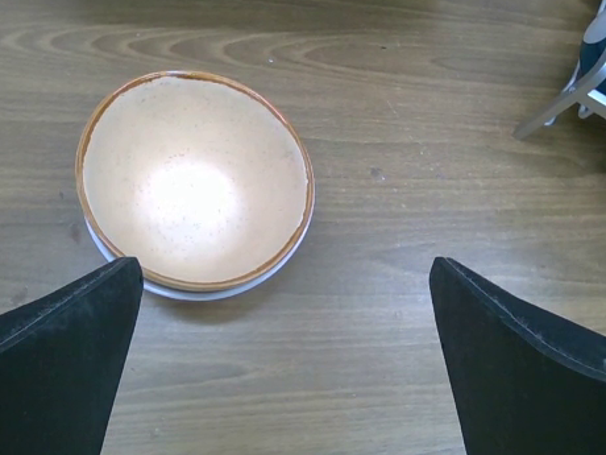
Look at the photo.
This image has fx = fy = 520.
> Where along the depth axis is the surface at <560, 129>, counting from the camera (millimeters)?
379 millimeters
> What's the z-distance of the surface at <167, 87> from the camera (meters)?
0.262 meters
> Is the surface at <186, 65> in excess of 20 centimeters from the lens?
yes
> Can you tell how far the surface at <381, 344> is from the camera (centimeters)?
31.8 centimeters
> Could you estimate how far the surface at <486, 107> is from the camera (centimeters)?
37.4 centimeters
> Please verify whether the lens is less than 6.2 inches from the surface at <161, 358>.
no
